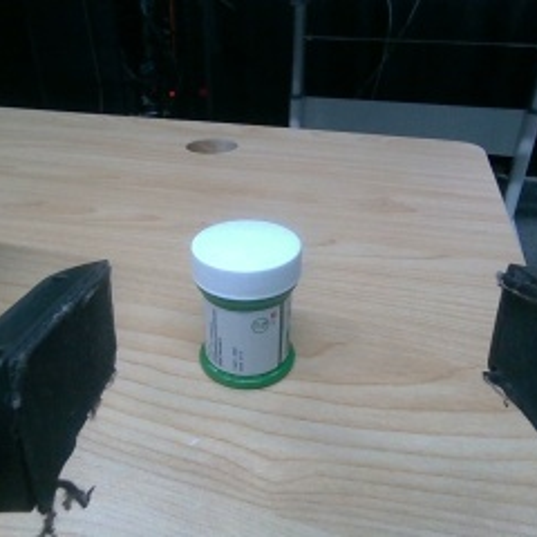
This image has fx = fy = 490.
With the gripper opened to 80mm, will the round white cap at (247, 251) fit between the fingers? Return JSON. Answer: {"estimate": true}
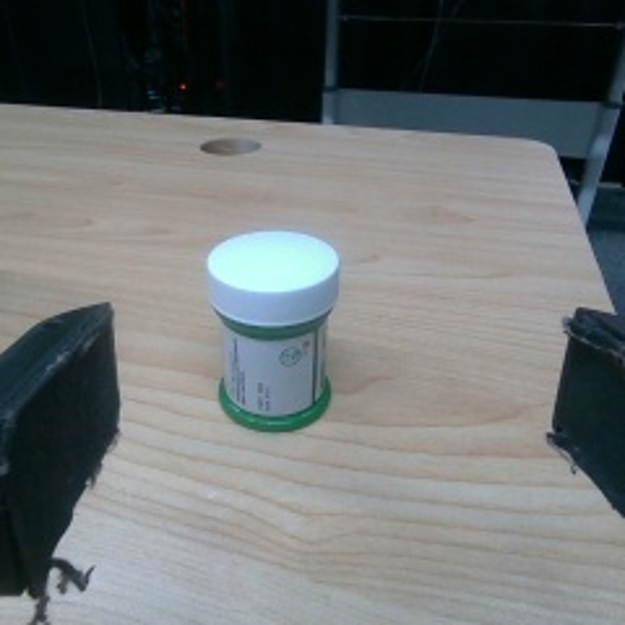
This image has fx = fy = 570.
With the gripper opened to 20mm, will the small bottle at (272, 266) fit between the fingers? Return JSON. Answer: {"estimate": false}
